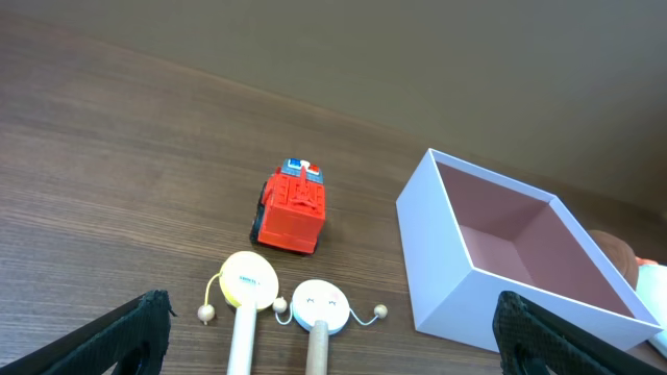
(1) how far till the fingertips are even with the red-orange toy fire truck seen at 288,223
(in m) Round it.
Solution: 0.17 m
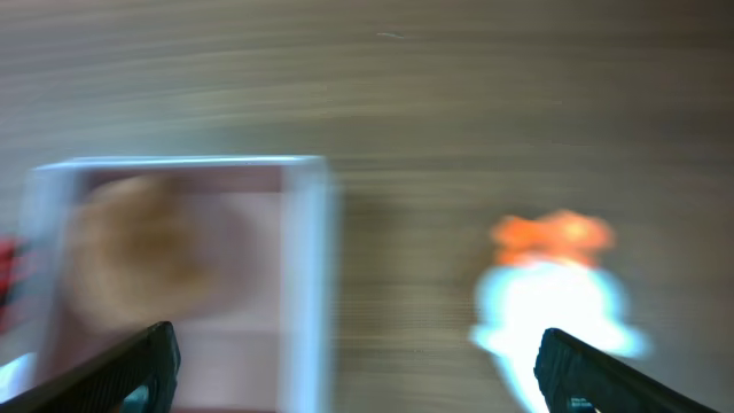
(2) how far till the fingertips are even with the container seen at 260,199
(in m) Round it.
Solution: 0.24 m
